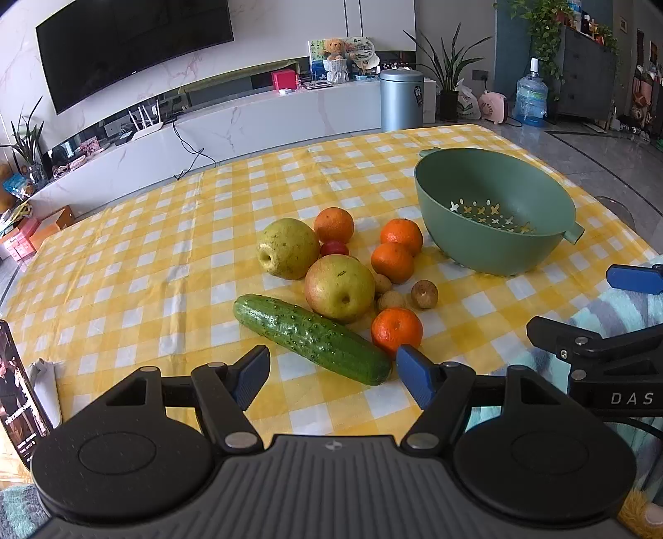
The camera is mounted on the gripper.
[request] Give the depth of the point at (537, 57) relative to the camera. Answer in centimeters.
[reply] 168.5cm
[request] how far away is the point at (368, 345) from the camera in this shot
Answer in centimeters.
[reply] 23.8cm
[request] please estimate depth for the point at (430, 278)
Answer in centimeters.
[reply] 32.3cm
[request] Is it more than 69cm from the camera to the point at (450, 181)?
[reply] No
